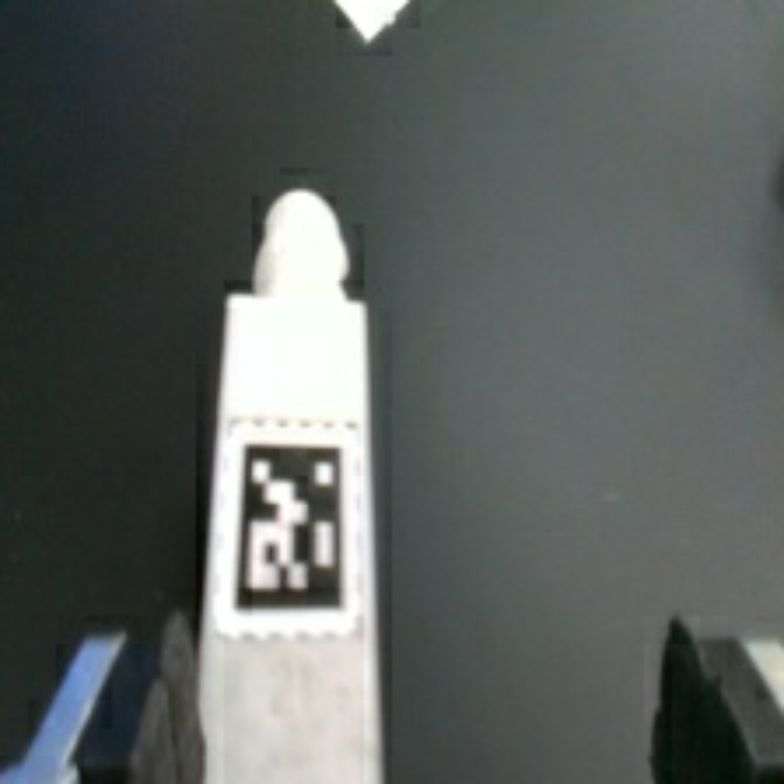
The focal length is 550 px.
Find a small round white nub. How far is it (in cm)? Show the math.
Position in the image: (302, 250)
Endpoints: (264, 243), (341, 243)
Apparent span = 341 - 264 = 77 px
True span ≈ 1.9 cm
Distance = focal length * true span / apparent span = 550 * 1.9 / 77 = 13.6 cm
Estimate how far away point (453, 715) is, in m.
0.127
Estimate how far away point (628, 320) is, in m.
0.174
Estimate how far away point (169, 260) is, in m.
0.162
